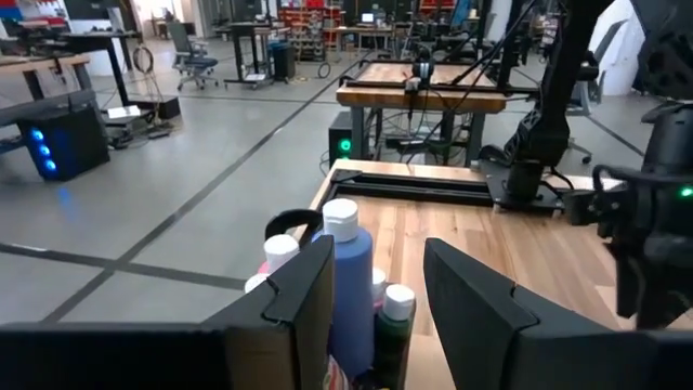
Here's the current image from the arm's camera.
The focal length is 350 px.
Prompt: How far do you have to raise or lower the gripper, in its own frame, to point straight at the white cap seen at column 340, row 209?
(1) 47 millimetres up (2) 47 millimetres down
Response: (2) 47 millimetres down

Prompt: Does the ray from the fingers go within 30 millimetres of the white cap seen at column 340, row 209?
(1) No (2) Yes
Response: (1) No

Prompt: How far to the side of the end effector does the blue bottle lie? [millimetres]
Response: 8 millimetres to the left.

